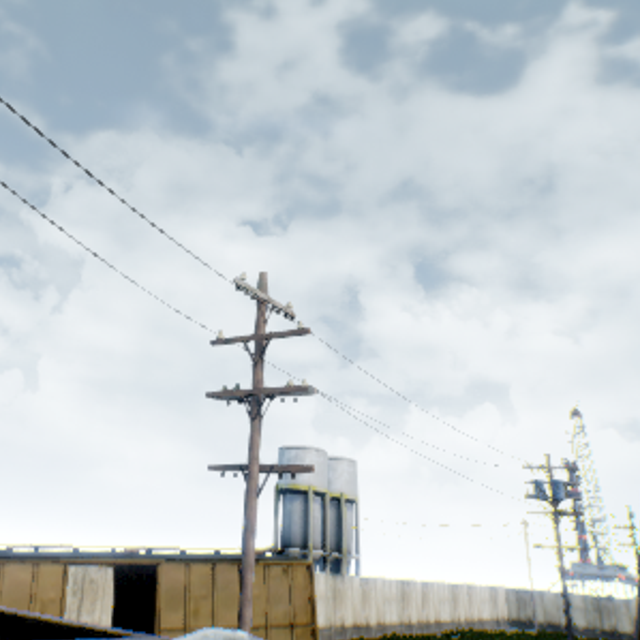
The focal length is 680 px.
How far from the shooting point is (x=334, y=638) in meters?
45.9

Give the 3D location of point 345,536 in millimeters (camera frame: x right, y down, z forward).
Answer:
(1239, 17431, 62190)

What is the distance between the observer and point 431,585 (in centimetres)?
6120

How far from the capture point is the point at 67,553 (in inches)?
747

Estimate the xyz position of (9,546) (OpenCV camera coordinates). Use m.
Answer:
(-8.76, 6.17, 19.00)

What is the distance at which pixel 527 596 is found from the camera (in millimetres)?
77715

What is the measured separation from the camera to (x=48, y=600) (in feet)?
57.8

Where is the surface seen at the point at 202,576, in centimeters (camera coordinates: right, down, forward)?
(-357, 702, 2034)

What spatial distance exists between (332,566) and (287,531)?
6528 millimetres

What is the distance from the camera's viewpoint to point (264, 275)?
14.5m

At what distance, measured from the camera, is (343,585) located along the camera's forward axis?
157 feet

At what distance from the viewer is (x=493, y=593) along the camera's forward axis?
246ft

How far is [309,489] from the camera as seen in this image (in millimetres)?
58187

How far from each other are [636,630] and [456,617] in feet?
176

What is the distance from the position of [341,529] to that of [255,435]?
51089 millimetres
